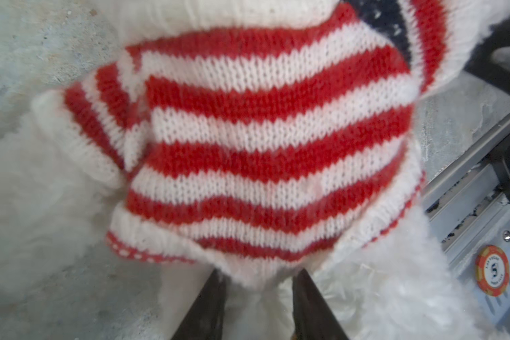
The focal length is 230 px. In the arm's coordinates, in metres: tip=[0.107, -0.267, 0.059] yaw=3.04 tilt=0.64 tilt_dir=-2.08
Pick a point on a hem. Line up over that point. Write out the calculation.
Hem: at (161, 247)
Going straight down, the gripper lands at: (231, 243)
Gap right in the picture ≈ -0.035 m
Gap up in the picture ≈ 0.020 m
Picture right, in the arm's axes = (cos(yaw), sin(yaw)) = (cos(3.04), sin(3.04)) = (-0.995, 0.101)
Picture up, in the arm's axes = (-sin(yaw), cos(yaw)) = (-0.101, -0.995)
Move = gap right × picture right + gap up × picture up = -0.035 × (-0.995, 0.101) + 0.020 × (-0.101, -0.995) = (0.033, -0.023) m
New position = tip + move = (0.107, -0.267) + (0.033, -0.023) = (0.140, -0.290) m
Length of the move = √(0.033² + (-0.023)²) = 0.040 m
Lined up before the move (within 0.02 m)? 0.040 ≥ 0.02, so no
